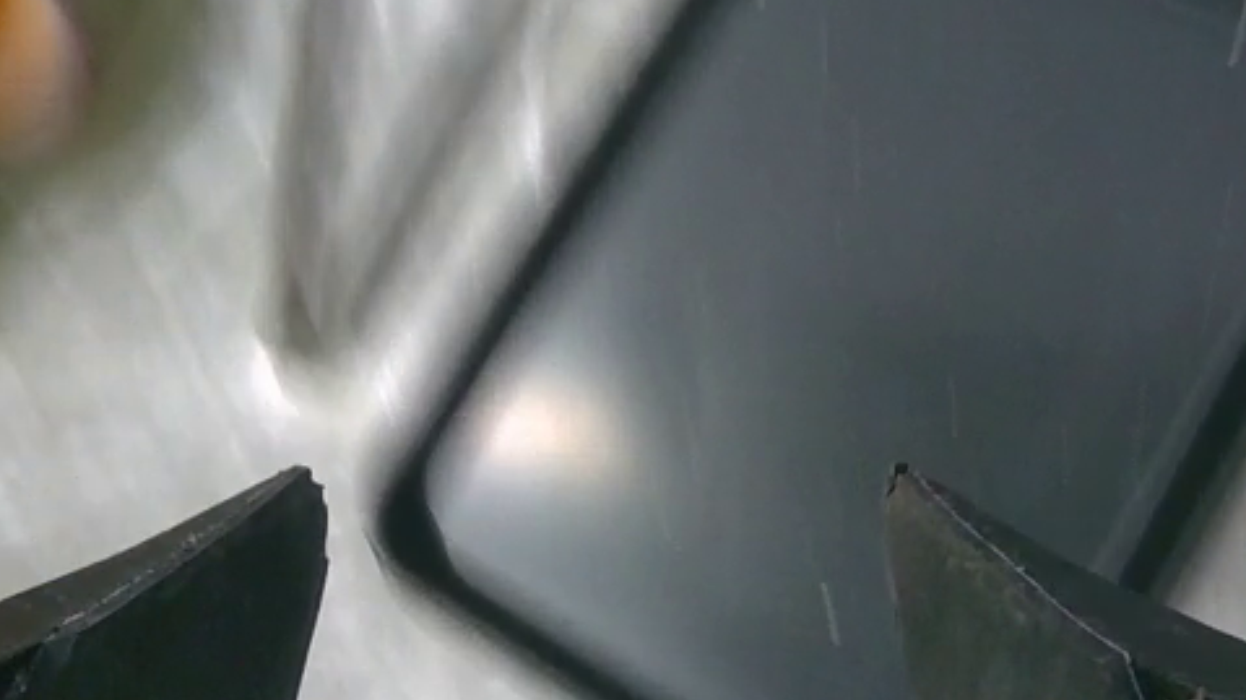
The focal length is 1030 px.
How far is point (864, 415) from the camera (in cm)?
35.2
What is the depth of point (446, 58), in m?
0.399
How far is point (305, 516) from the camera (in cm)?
14.1
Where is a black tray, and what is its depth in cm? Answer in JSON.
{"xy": [906, 323], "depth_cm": 35.5}
